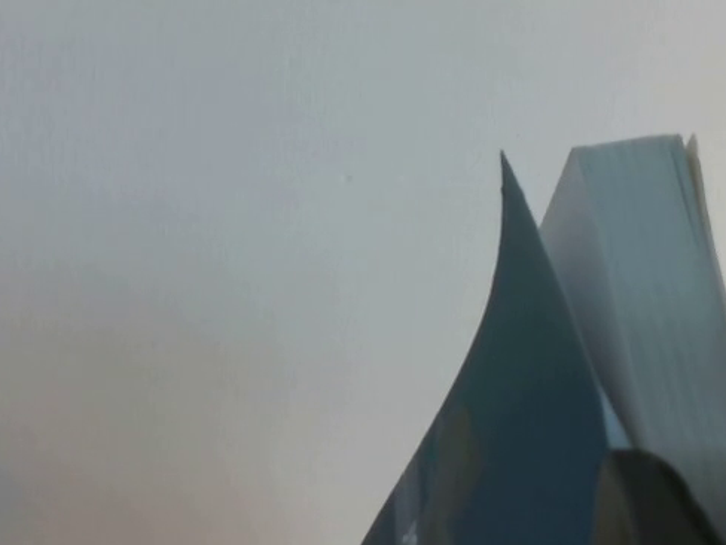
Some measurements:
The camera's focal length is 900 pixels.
Find the distance between pixel (x=470, y=69) and the camera.
Options: 15.8 inches | 32.2 inches
=> 15.8 inches
Estimate how far from the lens pixel (x=24, y=344) is.
Options: 7.4 inches | 15.6 inches
=> 15.6 inches
Pixel (x=564, y=84) to pixel (x=24, y=344), how far?
Options: 10.5 inches | 5.1 inches
=> 10.5 inches
For this image, determine the depth of pixel (x=188, y=377).
Options: 16.3 inches | 7.7 inches
=> 16.3 inches
What's the distance from my viewpoint to pixel (x=564, y=84)?
Options: 9.1 inches | 16.2 inches | 5.1 inches | 2.8 inches
=> 16.2 inches
Estimate how far from the lens pixel (x=595, y=39) is.
Options: 32.6 inches | 16.0 inches
=> 16.0 inches
